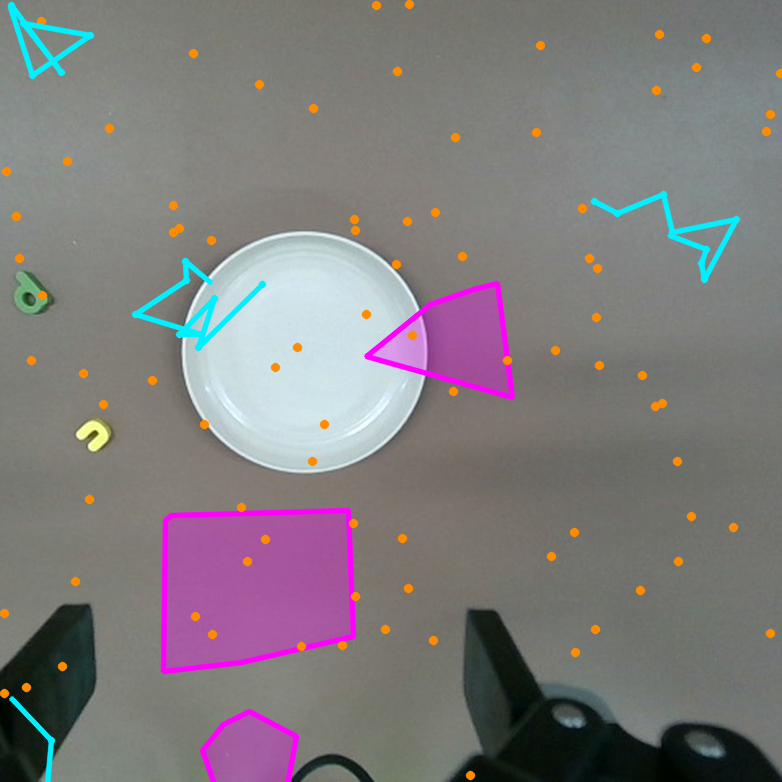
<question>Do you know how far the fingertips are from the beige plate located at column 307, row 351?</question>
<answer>37.8 cm</answer>
